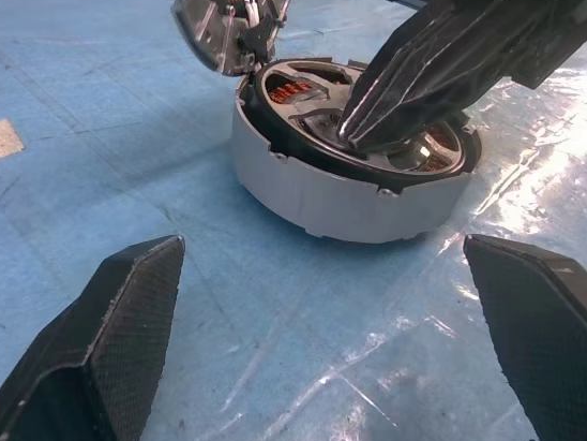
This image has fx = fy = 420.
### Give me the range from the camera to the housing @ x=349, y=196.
It's roughly 12.9 centimetres from the lens.

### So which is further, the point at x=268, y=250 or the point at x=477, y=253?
The point at x=268, y=250 sits farther back.

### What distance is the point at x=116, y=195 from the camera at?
It's roughly 14.9 centimetres from the lens.

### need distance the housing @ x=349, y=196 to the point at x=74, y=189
Around 9.7 centimetres, point to point.

